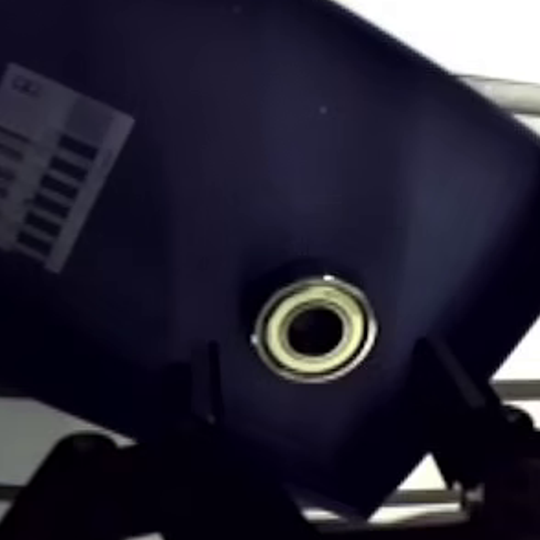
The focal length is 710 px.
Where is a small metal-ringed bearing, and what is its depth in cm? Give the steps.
Location: (316, 302)
Edge pixels: (261, 357), (368, 303)
Size in the image = sqrt((368 - 261)^2 + (357 - 303)^2) = 120 px
Actual size ≈ 3.4 cm
Depth = focal length * actual size / size in the image = 710 * 3.4 / 120 = 20.1 cm
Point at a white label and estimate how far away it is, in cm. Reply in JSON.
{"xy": [50, 136], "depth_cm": 17.8}
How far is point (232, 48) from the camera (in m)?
0.168
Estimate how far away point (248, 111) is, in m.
0.176
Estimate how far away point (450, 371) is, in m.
0.153
